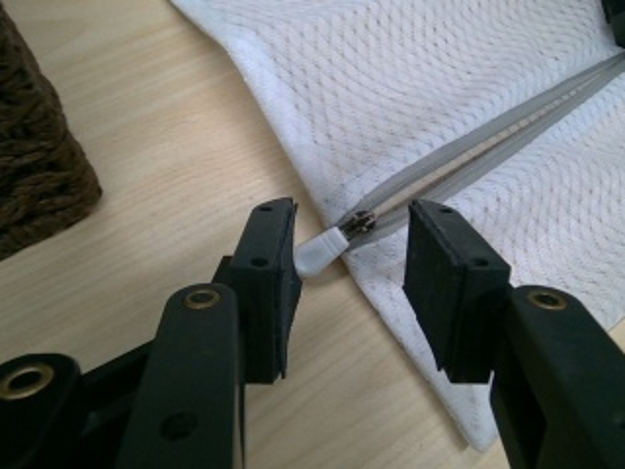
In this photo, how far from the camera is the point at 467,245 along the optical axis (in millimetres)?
83

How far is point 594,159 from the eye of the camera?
177 millimetres

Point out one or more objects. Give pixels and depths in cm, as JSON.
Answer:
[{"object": "slider", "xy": [360, 223], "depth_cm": 13.5}]

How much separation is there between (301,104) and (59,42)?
0.309 ft

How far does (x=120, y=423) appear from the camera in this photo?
62 millimetres

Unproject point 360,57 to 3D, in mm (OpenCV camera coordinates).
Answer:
(19, -71, 169)

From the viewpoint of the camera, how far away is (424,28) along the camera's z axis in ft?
0.600

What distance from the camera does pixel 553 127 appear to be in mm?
180

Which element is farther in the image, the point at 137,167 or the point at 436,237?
the point at 137,167

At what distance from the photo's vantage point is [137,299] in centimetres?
12.7

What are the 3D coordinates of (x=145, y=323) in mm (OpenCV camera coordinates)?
(-49, 26, 125)

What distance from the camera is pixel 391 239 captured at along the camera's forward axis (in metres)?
0.138

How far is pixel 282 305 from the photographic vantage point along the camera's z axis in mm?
81

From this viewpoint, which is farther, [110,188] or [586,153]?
[586,153]

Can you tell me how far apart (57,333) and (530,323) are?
12.0 cm

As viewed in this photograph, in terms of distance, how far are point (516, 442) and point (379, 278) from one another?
0.074 metres

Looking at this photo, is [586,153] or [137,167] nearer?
[137,167]
